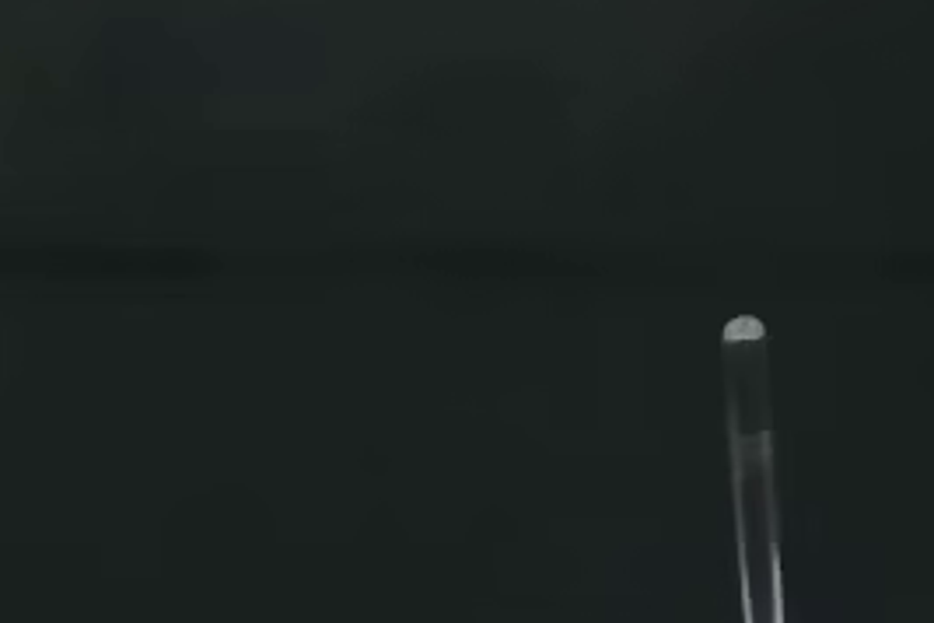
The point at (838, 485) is 0.000m above the table.
